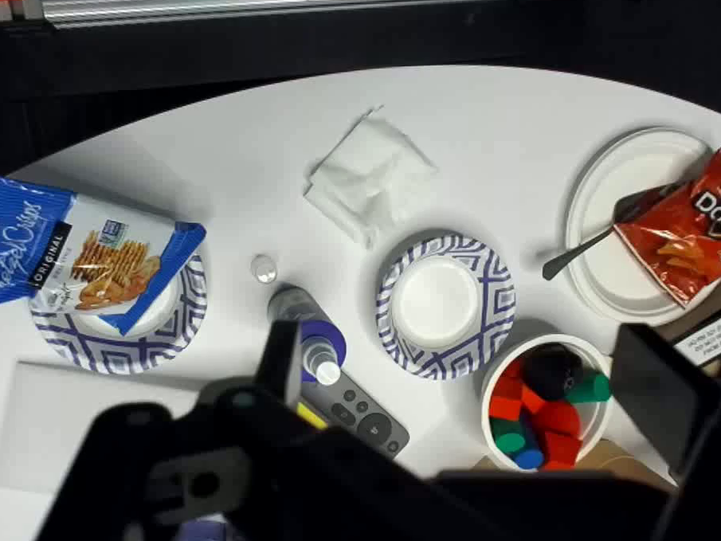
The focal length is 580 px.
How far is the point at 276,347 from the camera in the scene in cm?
13.9

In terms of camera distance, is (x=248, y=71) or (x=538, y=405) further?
(x=248, y=71)

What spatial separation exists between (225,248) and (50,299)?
159 mm

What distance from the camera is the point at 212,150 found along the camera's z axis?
543 mm

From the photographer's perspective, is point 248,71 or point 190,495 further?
point 248,71

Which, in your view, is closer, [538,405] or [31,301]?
[31,301]

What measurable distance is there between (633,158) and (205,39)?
803 millimetres

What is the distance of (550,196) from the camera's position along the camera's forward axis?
2.092ft

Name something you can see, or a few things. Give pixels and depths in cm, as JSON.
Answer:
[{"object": "desk", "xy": [507, 162], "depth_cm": 61.8}]

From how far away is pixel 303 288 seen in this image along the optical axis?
0.59 metres

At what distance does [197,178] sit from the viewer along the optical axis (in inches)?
21.45

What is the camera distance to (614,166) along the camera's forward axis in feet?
2.13

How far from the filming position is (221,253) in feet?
1.85

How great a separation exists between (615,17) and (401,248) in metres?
1.17

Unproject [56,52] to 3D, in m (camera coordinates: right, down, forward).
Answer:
(-0.587, -0.421, 1.121)

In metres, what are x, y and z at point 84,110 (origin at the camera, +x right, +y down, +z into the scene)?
(-0.553, -0.321, 1.163)

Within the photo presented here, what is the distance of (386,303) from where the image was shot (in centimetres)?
58.4

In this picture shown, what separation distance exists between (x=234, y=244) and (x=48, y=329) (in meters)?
0.18
